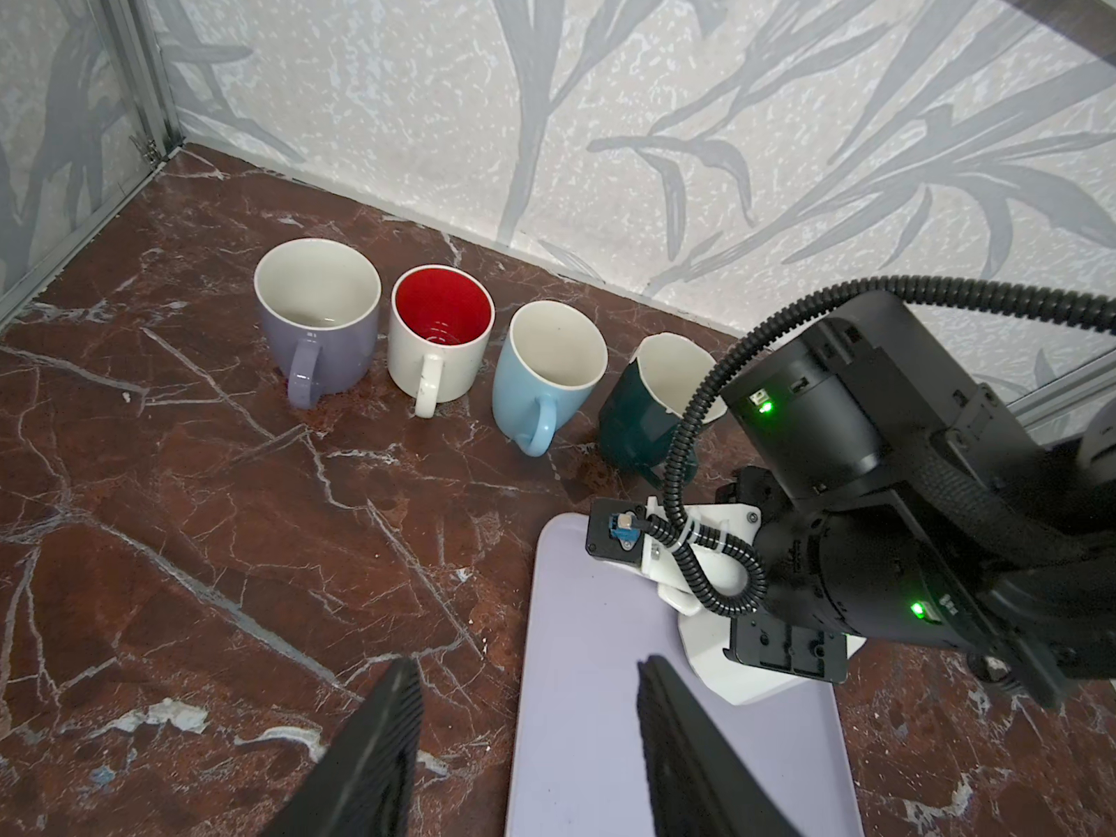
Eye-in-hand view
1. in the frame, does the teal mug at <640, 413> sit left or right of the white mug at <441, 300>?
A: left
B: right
B
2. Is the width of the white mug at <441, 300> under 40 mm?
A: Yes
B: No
B
